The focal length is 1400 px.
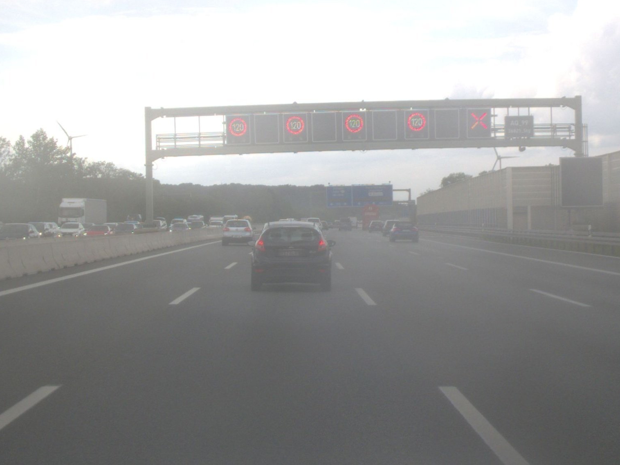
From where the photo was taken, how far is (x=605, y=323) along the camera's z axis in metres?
20.6

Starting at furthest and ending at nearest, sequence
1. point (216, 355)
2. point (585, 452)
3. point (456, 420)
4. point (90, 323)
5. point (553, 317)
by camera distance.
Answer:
point (553, 317), point (90, 323), point (216, 355), point (456, 420), point (585, 452)

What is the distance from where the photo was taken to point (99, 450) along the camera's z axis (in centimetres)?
921

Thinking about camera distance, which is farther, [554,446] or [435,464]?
[554,446]

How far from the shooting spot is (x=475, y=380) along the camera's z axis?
13.3 meters

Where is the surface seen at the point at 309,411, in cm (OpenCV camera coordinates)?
(0, 140, 1106)

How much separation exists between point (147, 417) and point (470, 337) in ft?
27.4

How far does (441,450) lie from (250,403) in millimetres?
2718

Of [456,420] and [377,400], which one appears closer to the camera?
[456,420]

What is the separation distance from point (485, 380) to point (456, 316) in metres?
8.52

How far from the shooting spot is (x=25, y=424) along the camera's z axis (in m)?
10.4

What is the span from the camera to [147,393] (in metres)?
12.2

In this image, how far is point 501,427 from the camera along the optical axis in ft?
34.0

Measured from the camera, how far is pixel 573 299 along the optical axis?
1068 inches

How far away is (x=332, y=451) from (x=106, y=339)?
874cm

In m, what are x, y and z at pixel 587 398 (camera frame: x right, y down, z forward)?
(2.37, 1.41, 12.04)

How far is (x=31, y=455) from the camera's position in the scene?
9.03m

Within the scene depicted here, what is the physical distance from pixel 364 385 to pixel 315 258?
561 inches

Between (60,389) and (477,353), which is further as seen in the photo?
(477,353)

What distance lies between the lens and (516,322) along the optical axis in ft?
68.1

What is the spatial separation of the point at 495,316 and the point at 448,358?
649 centimetres

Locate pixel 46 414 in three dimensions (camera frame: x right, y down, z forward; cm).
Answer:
(-204, 139, 1084)

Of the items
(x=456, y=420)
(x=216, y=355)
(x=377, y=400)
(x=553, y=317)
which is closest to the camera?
(x=456, y=420)
